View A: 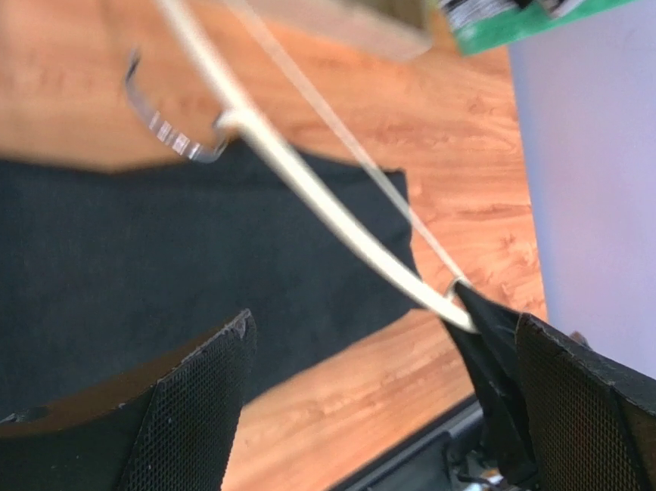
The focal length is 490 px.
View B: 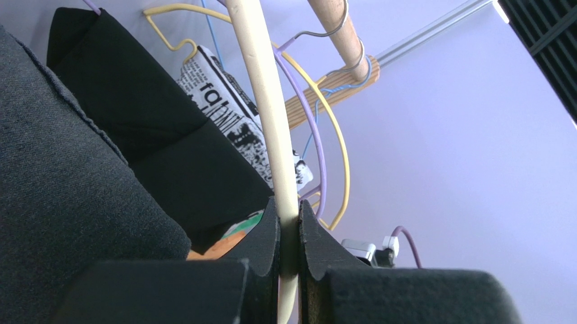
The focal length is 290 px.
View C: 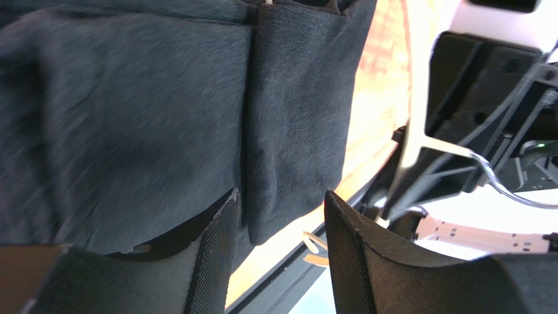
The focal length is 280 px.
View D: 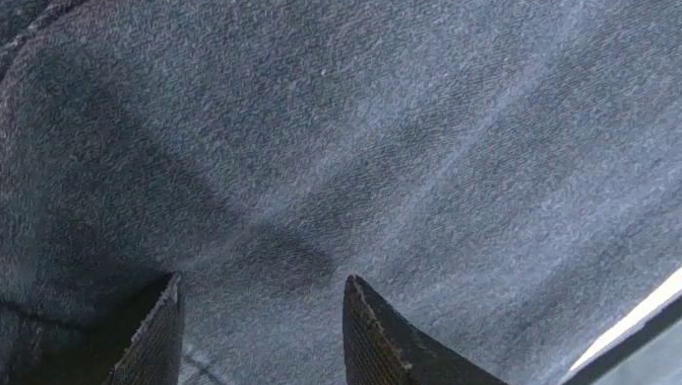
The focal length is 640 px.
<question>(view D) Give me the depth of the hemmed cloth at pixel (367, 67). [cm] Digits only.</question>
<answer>12.8</answer>
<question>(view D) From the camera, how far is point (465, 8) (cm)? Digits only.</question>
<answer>13.2</answer>
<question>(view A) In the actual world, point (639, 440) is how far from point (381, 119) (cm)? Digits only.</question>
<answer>57.5</answer>
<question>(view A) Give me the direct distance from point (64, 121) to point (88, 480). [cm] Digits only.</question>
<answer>36.0</answer>
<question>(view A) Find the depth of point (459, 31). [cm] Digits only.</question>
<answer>54.5</answer>
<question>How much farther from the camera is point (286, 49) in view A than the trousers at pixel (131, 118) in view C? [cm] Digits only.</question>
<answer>39.7</answer>
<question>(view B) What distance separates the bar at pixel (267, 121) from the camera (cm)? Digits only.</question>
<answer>9.8</answer>
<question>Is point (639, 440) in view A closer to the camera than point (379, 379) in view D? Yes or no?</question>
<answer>Yes</answer>
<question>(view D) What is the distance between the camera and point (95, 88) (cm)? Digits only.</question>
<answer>10.9</answer>
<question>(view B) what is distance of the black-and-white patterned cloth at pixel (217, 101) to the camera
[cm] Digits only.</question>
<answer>40.5</answer>
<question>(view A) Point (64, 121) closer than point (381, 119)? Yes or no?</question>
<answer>Yes</answer>
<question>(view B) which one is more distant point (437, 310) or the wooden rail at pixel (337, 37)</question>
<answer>wooden rail at pixel (337, 37)</answer>
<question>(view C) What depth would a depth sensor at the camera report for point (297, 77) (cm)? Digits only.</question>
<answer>21.4</answer>
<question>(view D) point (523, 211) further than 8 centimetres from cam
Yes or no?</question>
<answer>Yes</answer>
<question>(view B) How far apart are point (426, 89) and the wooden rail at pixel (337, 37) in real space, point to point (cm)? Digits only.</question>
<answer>64.6</answer>
